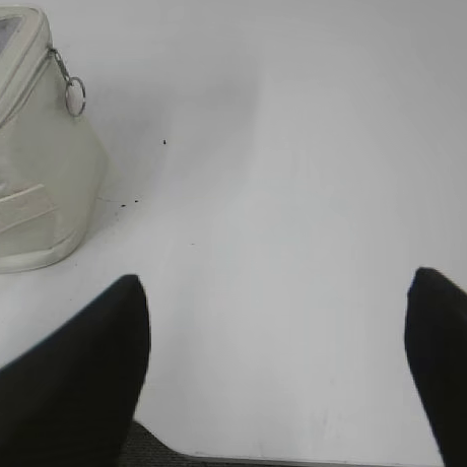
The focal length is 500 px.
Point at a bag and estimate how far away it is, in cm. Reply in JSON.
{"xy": [7, 156], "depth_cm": 30.7}
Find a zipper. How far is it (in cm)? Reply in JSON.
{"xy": [17, 99], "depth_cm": 31.3}
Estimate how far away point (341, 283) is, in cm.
36.1
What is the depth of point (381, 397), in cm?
31.2
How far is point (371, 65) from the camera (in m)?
0.50
